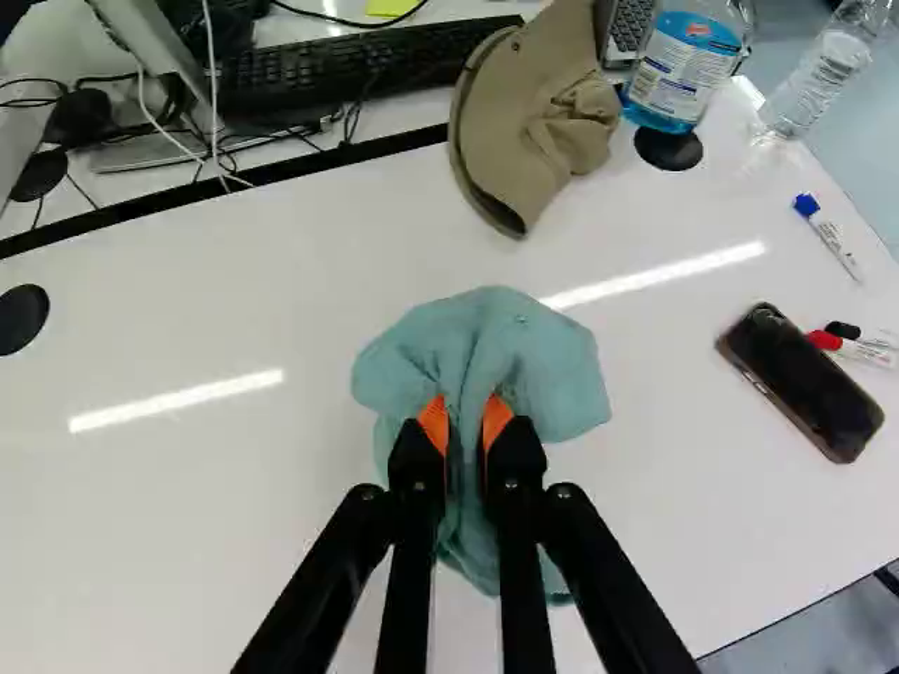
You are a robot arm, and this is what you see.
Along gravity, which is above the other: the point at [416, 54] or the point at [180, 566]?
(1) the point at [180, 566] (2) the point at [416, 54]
(2) the point at [416, 54]
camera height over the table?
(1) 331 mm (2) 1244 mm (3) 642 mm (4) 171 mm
(1) 331 mm
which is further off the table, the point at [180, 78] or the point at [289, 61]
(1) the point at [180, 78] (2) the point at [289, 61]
(1) the point at [180, 78]
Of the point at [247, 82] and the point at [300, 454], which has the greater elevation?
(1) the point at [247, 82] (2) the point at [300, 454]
(1) the point at [247, 82]
